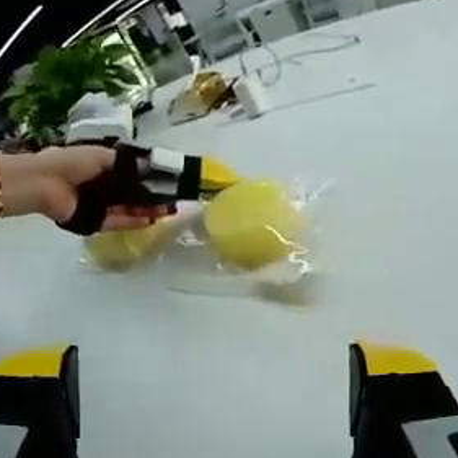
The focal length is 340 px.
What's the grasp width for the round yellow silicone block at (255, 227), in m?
0.072 m
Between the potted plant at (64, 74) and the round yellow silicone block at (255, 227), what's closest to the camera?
the round yellow silicone block
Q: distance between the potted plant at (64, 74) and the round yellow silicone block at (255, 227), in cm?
72.3 cm
